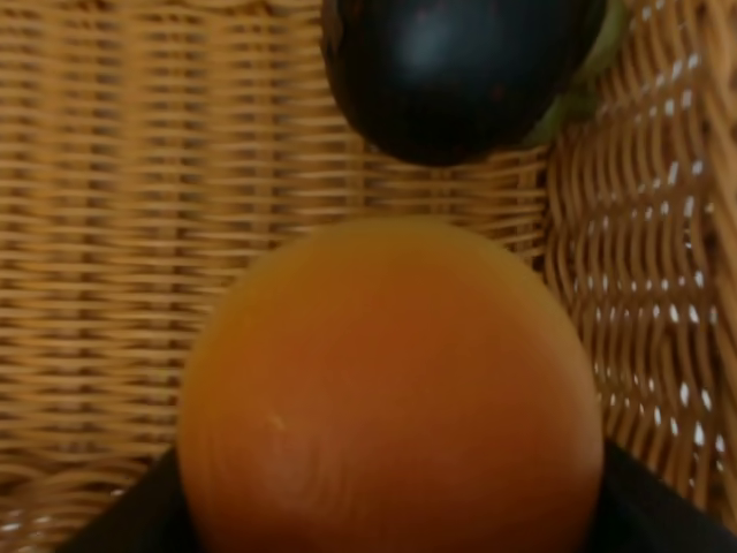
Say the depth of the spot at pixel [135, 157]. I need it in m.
0.190

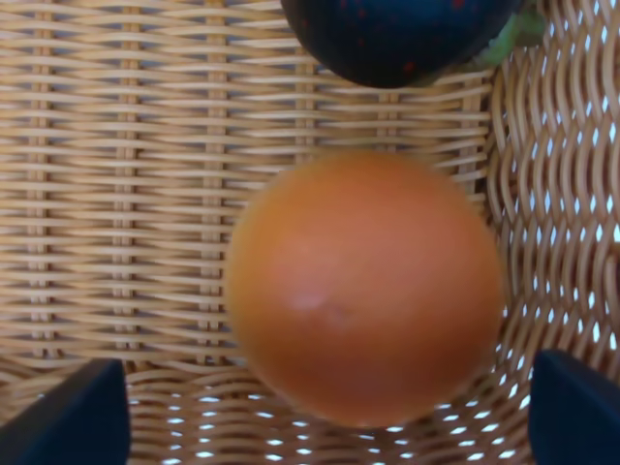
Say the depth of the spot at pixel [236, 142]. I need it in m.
0.169

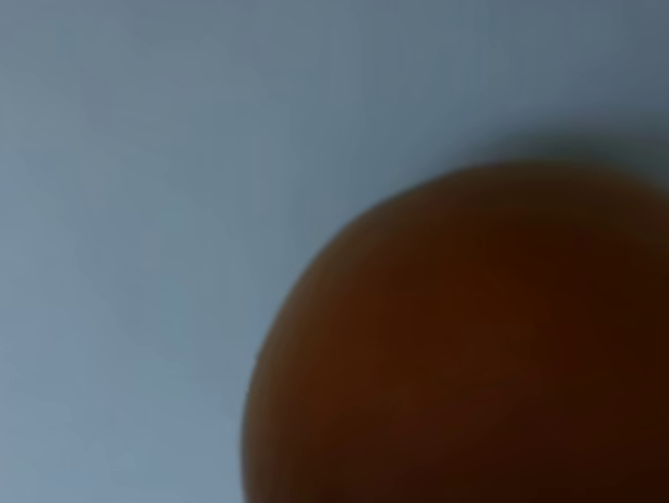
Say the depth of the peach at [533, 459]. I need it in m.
0.128

